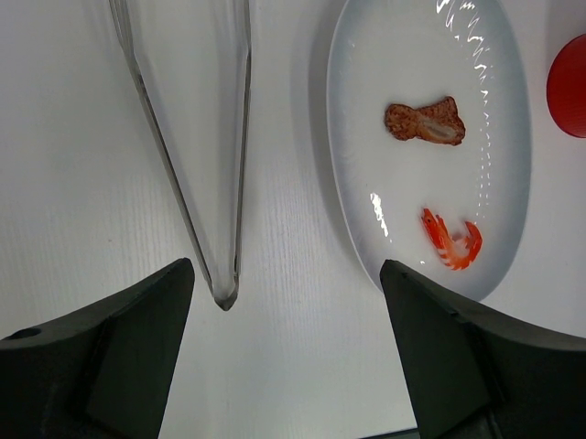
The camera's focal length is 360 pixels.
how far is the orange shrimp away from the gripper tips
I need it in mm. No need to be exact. 262
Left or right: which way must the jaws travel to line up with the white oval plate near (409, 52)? right
